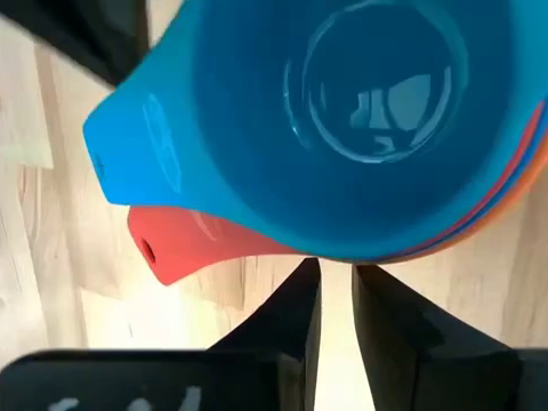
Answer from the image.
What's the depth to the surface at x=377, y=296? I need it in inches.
Depth: 3.1 inches.

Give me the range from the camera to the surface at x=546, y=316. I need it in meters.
I'd estimate 0.118 meters.

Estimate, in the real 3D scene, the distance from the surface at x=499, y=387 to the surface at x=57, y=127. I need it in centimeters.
approx 24.9 centimeters

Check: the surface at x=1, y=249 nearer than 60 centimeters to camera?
yes

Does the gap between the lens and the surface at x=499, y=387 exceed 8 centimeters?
no

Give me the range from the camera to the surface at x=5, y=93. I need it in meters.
Close to 0.243 meters.

